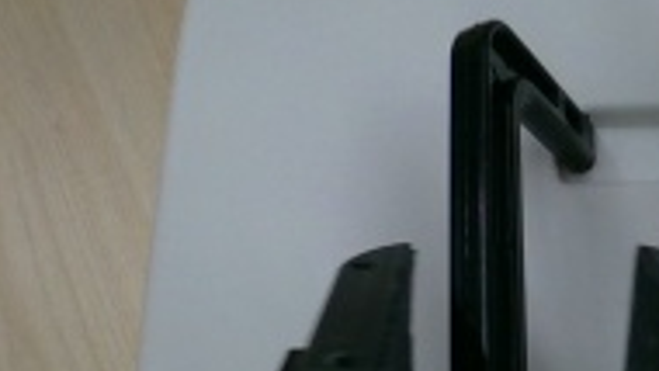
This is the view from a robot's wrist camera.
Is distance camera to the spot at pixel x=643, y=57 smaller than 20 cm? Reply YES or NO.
YES.
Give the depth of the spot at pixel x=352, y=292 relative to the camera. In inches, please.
Around 3.5 in.
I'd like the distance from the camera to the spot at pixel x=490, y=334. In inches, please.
Around 3.7 in.
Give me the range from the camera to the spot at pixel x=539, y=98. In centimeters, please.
Around 12.9 cm.
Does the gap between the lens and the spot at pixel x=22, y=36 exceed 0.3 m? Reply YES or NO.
NO.
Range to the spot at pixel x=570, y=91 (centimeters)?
Around 15.2 cm.
